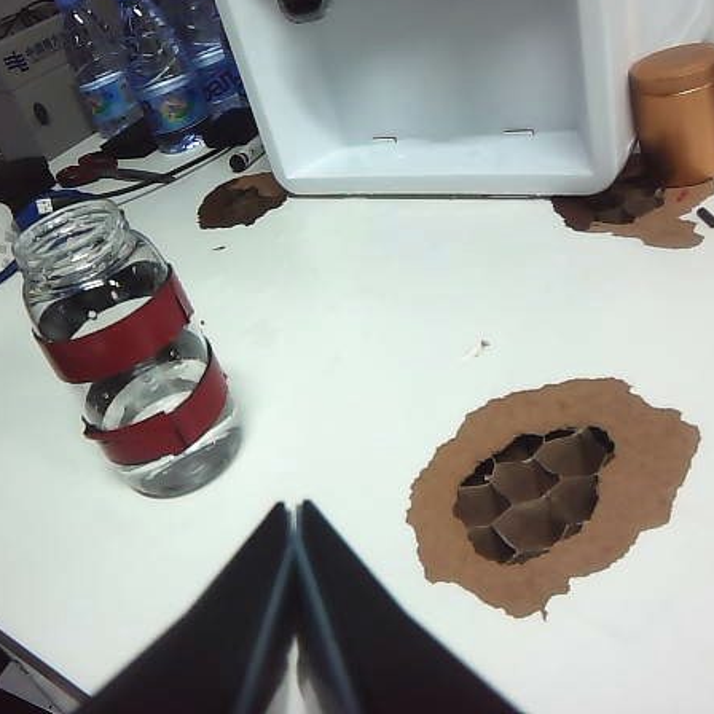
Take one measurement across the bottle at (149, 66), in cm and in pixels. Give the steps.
Physical size ≈ 6.0 cm
Endpoints: (129, 76), (184, 52)
Size in pixels = √((184 − 129)² + (76 − 52)²) = 60 px
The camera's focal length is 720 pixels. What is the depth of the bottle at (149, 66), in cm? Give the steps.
Depth = focal length × physical size ÷ size in pixels = 720 × 6.0 ÷ 60 = 72.0 cm
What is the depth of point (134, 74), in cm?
72.6
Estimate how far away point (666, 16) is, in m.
0.44
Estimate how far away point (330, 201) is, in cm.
53.7
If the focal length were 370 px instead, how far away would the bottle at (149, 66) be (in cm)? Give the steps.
Depth = focal length × physical size ÷ size in pixels = 370 × 6.0 ÷ 60 = 37.0 cm
